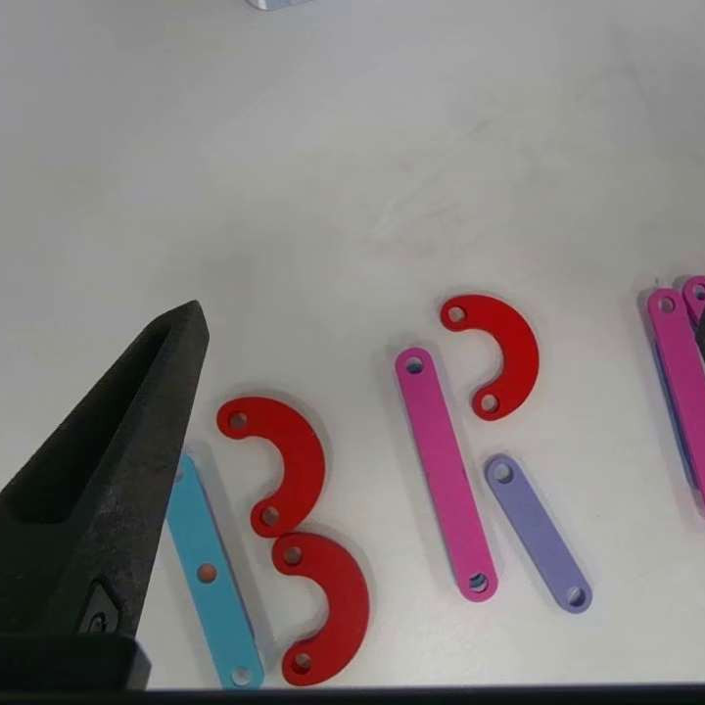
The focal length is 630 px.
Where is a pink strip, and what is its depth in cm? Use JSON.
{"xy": [416, 370], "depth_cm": 33.4}
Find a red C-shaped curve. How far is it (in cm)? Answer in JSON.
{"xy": [259, 417], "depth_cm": 32.1}
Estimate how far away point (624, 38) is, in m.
0.385
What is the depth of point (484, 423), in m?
0.335
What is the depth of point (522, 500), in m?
0.325
